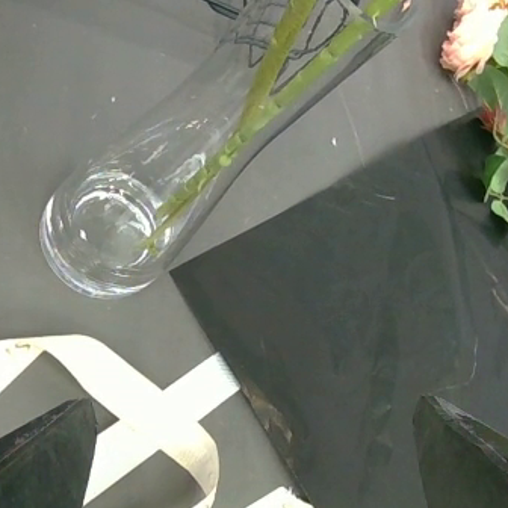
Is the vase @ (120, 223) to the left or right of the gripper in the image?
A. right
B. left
B. left

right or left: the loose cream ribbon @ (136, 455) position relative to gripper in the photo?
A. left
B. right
A. left

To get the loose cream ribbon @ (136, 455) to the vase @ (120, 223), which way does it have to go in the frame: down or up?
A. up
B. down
A. up

